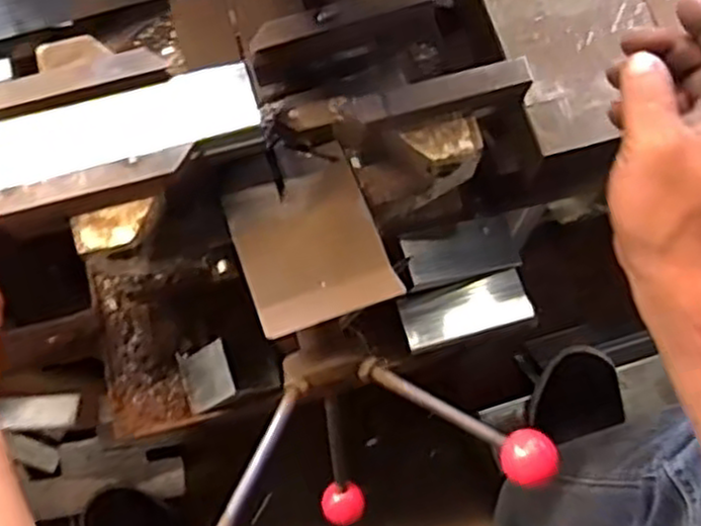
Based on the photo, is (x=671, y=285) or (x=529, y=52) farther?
(x=529, y=52)

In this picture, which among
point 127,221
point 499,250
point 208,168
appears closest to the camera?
point 127,221

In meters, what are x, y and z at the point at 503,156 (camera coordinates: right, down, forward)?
(0.139, -0.097, 0.685)

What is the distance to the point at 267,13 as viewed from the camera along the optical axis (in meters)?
0.562

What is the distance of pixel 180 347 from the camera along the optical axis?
2.183 ft

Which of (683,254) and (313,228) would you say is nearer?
(683,254)

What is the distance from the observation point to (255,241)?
0.515m

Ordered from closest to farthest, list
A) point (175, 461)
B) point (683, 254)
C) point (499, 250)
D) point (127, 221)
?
point (683, 254) → point (127, 221) → point (499, 250) → point (175, 461)

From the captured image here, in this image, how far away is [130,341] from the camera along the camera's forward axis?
66.7cm

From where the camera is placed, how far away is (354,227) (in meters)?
0.517

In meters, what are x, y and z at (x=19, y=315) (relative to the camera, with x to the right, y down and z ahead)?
(-0.325, 0.051, 0.737)

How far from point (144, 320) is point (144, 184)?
8.65 inches

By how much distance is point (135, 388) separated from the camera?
2.141 feet

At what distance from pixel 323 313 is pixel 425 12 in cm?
39.3

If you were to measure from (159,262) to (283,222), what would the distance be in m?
0.091

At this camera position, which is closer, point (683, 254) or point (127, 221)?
point (683, 254)

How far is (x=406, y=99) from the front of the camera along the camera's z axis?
1.607 feet

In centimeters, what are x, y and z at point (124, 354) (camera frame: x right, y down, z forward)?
(-19.9, 8.1, 66.2)

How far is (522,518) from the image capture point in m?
0.769

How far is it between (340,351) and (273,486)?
44.6cm

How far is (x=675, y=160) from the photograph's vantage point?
0.368 metres

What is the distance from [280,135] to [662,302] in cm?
29.3

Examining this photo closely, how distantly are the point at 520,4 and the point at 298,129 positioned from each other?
19.9 cm
